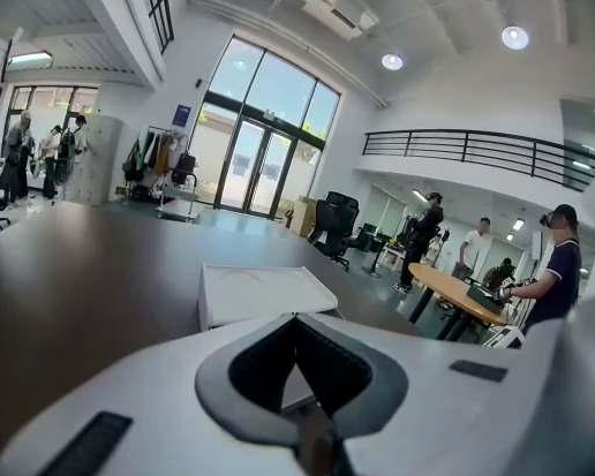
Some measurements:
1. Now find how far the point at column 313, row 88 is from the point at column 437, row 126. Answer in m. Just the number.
3.59
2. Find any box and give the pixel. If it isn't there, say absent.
column 263, row 289
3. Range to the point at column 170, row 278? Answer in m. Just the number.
0.35
